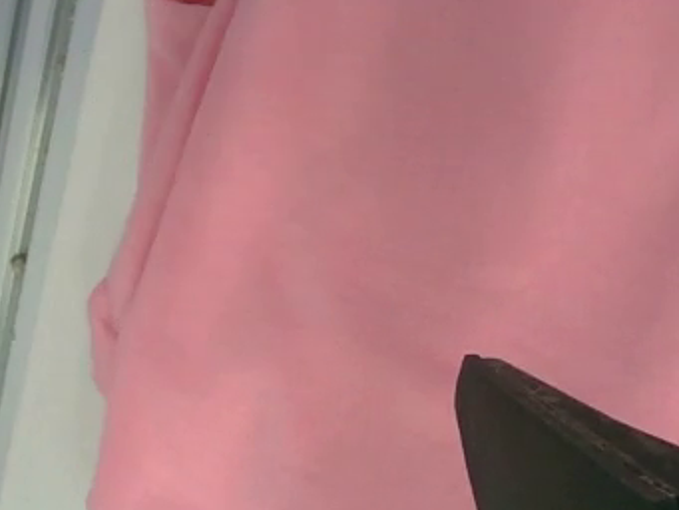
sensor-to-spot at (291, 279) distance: 25.6 centimetres
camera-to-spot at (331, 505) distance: 26.5 centimetres
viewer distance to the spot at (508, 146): 22.8 centimetres
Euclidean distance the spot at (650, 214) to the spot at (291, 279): 9.8 centimetres
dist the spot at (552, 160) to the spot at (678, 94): 3.2 centimetres
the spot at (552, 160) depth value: 22.5 centimetres
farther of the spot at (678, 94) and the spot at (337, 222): the spot at (337, 222)
